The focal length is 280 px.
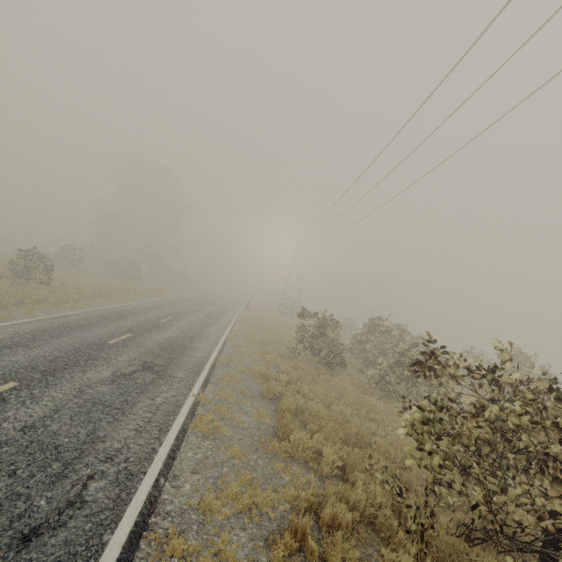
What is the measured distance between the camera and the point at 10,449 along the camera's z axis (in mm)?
4355

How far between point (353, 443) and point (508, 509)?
403cm

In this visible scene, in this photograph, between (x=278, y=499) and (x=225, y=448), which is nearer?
(x=278, y=499)

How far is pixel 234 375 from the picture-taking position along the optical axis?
34.4ft

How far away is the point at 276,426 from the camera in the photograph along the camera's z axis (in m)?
7.72

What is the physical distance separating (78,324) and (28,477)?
924cm

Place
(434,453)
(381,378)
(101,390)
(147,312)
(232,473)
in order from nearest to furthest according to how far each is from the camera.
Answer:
1. (434,453)
2. (232,473)
3. (101,390)
4. (381,378)
5. (147,312)

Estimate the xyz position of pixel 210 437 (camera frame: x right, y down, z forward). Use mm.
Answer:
(-1616, 3582, 6422)

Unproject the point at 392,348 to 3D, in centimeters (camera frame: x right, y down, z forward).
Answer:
(607, 367, 1537)

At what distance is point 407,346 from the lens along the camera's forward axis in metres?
12.2

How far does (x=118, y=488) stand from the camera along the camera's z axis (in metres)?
4.23

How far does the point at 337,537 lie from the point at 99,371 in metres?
6.99

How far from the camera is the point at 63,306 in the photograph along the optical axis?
577 inches

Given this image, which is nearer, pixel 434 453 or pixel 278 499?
pixel 434 453

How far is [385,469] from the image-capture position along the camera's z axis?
6266 mm

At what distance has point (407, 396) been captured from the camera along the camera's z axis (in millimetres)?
12141

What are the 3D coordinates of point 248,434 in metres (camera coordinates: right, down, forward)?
(-0.82, 3.80, 6.96)

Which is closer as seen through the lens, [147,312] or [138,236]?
[147,312]

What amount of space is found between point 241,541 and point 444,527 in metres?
3.94

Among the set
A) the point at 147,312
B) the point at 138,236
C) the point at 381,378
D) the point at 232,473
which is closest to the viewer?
the point at 232,473

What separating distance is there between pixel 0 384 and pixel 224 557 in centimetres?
587

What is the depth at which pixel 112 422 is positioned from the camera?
571 cm

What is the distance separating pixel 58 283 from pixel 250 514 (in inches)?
894
